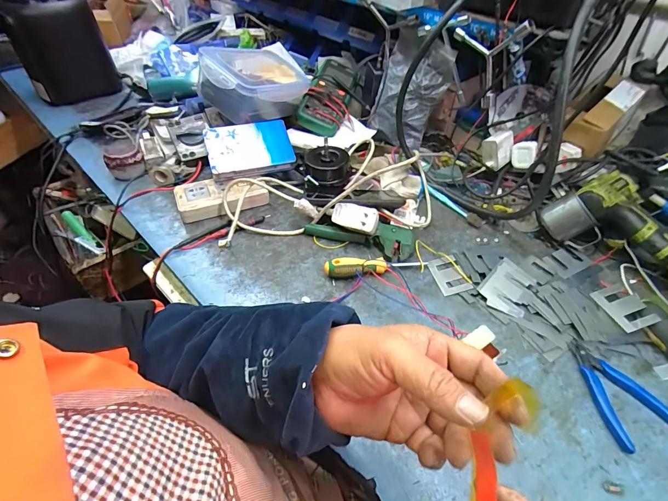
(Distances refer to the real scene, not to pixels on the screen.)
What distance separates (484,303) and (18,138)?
4.642 ft

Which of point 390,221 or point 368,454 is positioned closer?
point 368,454

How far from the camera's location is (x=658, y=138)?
0.612m

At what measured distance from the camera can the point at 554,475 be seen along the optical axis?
356mm

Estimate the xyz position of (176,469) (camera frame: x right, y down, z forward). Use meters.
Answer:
(-0.094, 0.130, 0.211)

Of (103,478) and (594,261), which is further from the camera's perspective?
(594,261)

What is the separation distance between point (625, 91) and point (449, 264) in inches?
17.73

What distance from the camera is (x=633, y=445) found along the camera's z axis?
1.204 feet

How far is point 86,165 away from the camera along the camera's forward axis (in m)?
0.708

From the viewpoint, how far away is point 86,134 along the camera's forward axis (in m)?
0.771

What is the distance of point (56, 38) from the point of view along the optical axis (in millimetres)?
728

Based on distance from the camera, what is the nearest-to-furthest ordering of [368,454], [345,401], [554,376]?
1. [345,401]
2. [368,454]
3. [554,376]

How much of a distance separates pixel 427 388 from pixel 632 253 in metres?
0.551

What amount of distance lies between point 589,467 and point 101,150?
0.955 meters

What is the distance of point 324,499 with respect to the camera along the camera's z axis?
0.341 meters

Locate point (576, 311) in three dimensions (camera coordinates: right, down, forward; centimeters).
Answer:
(33.0, 8.3, 48.1)

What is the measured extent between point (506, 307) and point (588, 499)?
219 mm

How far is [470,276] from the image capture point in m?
0.519

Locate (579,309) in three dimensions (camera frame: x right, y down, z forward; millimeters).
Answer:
(334, 81, 482)

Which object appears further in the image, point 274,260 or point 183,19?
point 183,19

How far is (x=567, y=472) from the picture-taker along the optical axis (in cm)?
35.8

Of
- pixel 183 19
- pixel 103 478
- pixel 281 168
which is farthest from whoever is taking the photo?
pixel 183 19

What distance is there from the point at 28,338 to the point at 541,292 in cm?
55.6
